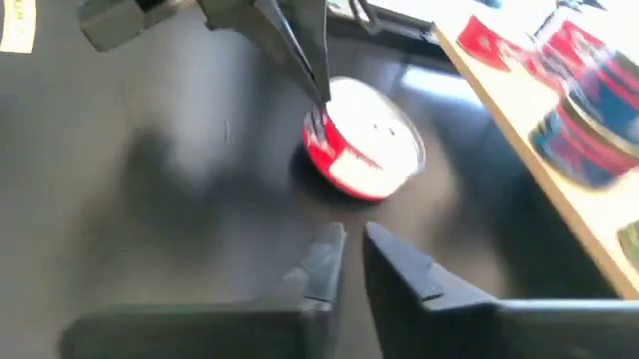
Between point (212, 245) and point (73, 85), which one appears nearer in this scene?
point (212, 245)

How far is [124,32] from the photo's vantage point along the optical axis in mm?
152

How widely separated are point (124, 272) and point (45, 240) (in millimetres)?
38

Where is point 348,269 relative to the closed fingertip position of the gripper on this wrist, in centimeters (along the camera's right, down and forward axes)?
(0.4, 3.4, 8.1)

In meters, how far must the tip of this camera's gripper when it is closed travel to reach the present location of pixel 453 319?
0.06

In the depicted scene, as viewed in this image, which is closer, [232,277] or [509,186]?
[232,277]

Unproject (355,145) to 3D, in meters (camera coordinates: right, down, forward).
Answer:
(0.019, -0.022, 0.200)

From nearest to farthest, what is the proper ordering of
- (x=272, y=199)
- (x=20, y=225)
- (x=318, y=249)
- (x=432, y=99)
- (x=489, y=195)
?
(x=318, y=249) → (x=20, y=225) → (x=272, y=199) → (x=489, y=195) → (x=432, y=99)

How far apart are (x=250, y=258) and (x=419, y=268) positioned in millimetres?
123

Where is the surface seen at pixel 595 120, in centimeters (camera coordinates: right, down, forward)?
(19.3, -4.3, 22.8)

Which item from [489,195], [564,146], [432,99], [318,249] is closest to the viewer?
[318,249]

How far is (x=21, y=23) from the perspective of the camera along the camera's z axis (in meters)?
0.23

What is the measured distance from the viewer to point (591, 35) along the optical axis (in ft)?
1.13

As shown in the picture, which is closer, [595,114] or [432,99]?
[595,114]

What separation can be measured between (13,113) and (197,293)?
0.15m

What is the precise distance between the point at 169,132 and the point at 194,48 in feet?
0.36

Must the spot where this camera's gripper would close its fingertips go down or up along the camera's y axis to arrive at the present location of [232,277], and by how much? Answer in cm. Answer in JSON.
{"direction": "down", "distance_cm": 3.1}

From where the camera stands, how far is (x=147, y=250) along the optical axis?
16.0 centimetres

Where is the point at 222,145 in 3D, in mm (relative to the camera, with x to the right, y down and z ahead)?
(-70, -24, 220)

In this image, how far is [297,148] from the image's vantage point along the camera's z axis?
0.24m

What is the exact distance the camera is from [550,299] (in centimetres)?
22.8

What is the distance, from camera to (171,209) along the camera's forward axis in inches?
7.01

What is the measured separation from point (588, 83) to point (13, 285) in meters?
0.36

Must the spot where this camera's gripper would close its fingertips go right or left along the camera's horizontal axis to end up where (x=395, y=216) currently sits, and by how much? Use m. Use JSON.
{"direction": "right", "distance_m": 0.040}

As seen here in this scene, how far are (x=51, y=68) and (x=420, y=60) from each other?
1.270 ft

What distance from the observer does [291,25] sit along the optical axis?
173 millimetres

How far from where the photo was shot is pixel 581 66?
0.35 metres
